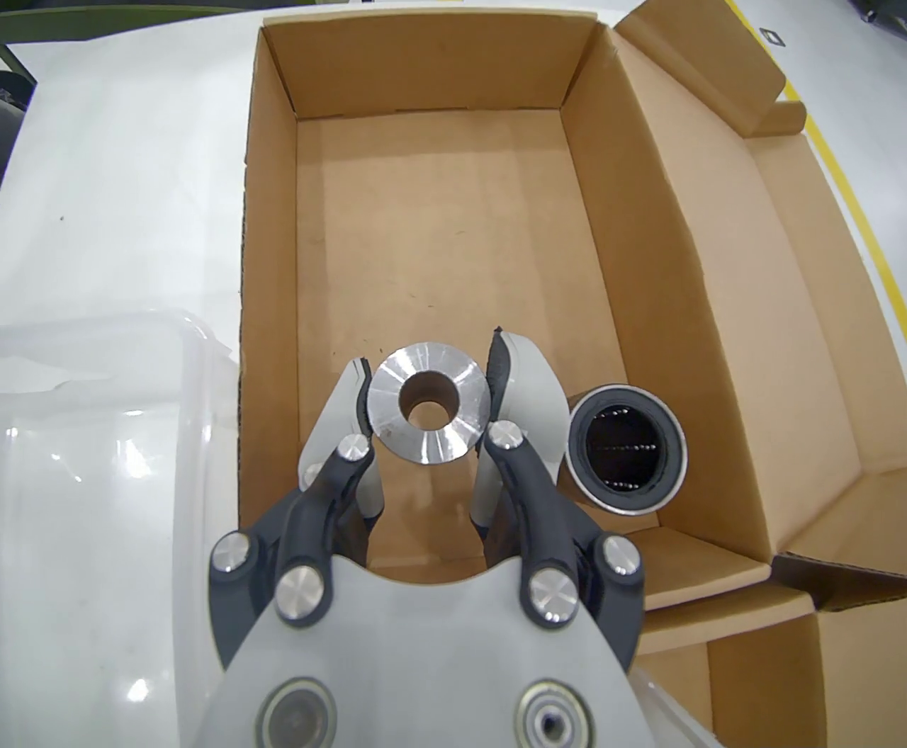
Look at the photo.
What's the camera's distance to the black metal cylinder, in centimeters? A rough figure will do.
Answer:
15 cm
